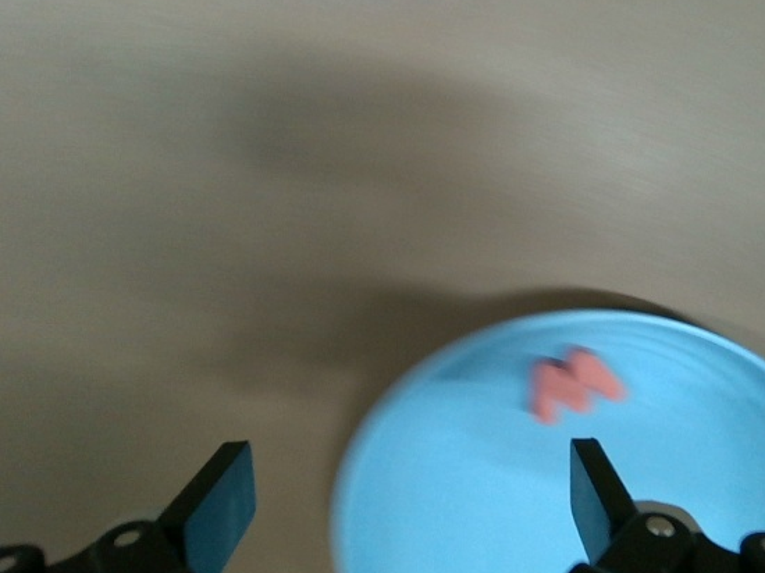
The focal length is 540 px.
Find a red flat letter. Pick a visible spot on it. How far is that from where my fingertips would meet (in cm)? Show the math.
Where the fingertips would meet: pixel (412, 447), depth ~ 16.4 cm
Red flat letter: pixel (573, 384), depth ~ 21.1 cm
Forward = object depth - fingertip depth = 21.1 - 16.4 = 4.7 cm
Right of the fingertips ~ 6.0 cm
Down from the fingertips ~ -0.7 cm
Distance = sqrt(forward**2 + right**2 + down**2) = sqrt(4.7**2 + 6.0**2 + (-0.7)**2) = 7.7 cm
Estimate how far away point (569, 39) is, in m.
0.19
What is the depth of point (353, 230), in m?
0.21
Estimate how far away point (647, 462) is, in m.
0.22
